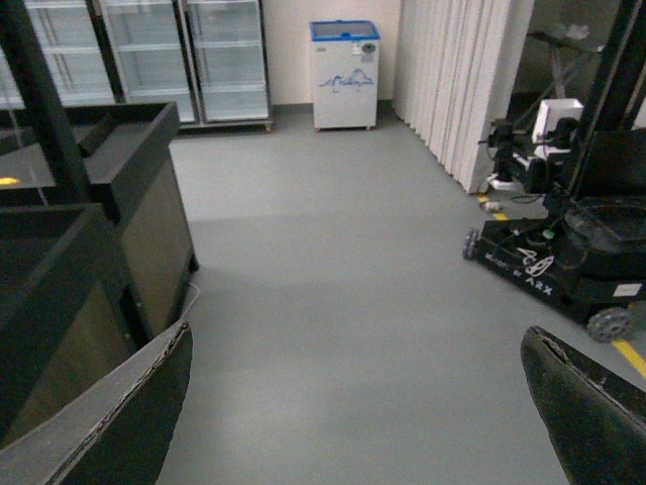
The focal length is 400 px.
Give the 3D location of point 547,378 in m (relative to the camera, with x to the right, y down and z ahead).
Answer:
(0.050, 0.029, 0.089)

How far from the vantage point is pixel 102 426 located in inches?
2.58

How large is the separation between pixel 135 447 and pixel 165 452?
0.015 metres

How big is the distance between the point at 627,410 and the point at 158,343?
0.090 m

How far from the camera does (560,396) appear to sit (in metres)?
0.085

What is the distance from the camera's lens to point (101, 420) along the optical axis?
2.60 inches

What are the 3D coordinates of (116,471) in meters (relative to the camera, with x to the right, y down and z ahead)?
(-0.036, 0.039, 0.070)

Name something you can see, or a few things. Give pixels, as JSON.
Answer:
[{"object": "small freezer", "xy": [344, 70]}]

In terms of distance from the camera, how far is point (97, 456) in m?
0.065

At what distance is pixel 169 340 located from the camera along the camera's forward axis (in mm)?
87

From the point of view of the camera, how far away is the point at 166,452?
0.088 m

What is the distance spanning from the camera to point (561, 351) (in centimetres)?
8.5

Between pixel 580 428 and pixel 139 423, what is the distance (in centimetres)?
8.6

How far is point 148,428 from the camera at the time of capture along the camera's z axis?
0.079m
